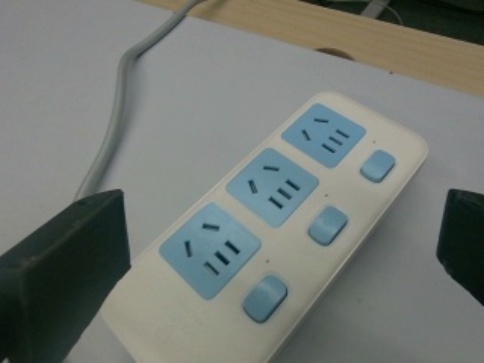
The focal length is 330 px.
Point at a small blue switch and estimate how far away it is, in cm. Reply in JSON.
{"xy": [266, 297], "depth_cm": 13.2}
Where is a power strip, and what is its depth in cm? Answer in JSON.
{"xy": [210, 301], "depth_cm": 13.3}
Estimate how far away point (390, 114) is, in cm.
21.7
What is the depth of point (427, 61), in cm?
25.1
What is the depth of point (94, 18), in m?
0.306
